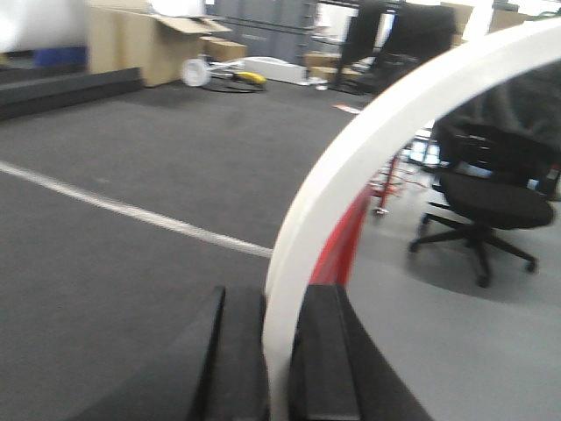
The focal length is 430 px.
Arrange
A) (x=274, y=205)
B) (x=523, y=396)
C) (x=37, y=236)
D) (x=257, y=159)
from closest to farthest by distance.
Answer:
1. (x=37, y=236)
2. (x=274, y=205)
3. (x=257, y=159)
4. (x=523, y=396)

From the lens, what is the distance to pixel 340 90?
226.2cm

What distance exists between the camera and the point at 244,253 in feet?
2.30

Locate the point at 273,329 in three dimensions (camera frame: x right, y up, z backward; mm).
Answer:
(1, -29, -93)

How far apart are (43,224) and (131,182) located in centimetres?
21.7

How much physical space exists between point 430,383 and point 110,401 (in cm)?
170.4

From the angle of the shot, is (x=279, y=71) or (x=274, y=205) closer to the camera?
(x=274, y=205)

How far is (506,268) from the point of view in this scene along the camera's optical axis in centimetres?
228.5

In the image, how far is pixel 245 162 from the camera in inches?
42.20

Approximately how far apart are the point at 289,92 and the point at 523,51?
1876mm

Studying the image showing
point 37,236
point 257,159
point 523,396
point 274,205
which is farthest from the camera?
point 523,396

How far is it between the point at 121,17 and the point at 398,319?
158.3cm

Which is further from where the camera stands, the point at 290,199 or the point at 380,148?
the point at 290,199

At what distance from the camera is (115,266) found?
63.4 cm

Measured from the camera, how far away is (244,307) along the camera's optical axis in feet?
0.33

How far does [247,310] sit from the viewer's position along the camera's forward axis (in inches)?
3.91

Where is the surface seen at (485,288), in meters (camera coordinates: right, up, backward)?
(1.048, -0.465, -2.111)

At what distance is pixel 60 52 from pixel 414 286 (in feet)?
6.17

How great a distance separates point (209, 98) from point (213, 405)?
1.62 m

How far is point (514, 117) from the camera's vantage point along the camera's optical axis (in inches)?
89.22

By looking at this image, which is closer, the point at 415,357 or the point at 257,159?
the point at 257,159

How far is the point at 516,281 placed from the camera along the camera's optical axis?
2.19 meters

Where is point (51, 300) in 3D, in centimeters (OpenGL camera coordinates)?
(-26.9, -13.6, -55.2)
